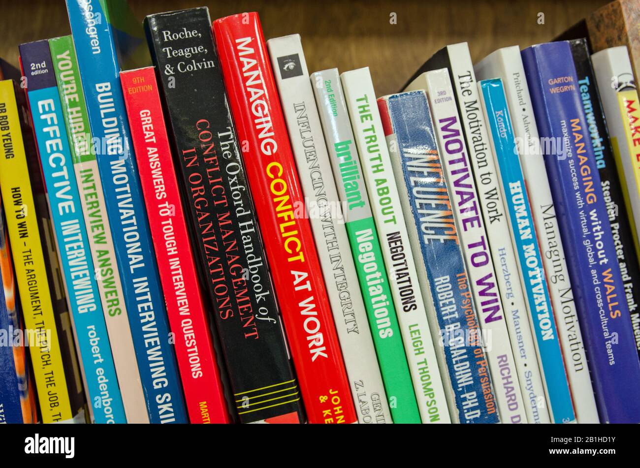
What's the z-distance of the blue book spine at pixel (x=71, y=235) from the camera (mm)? ~296mm.
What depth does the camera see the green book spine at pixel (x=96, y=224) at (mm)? ~297mm.
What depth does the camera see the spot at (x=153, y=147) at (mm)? ~291mm.
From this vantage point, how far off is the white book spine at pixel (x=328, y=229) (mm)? ~296mm.
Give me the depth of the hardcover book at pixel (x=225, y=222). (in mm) ~291mm.
